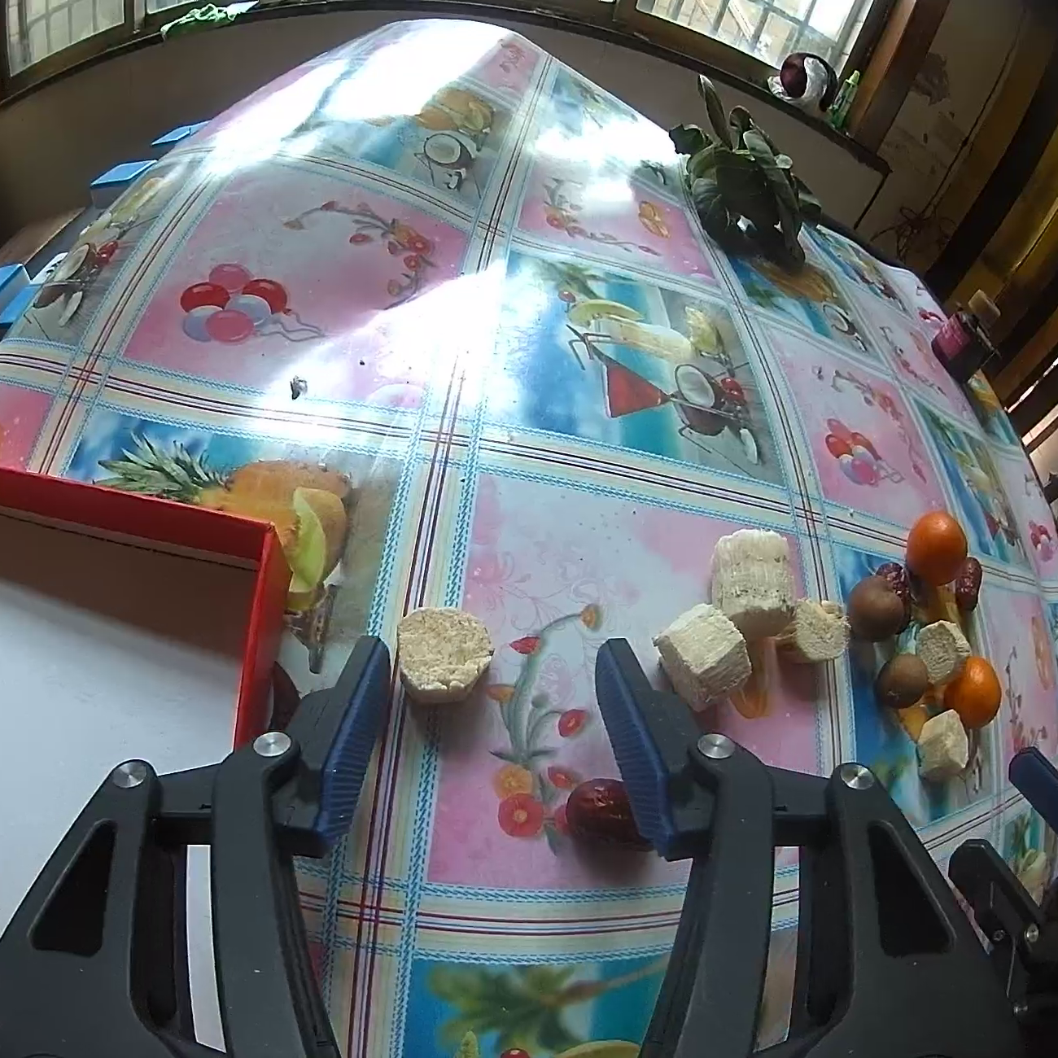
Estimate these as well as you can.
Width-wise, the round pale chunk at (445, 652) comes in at 2.3 centimetres.
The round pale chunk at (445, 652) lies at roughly 12.0 centimetres from the camera.
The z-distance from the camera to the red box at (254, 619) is 9.6 centimetres.
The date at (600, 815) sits 10.5 centimetres from the camera.
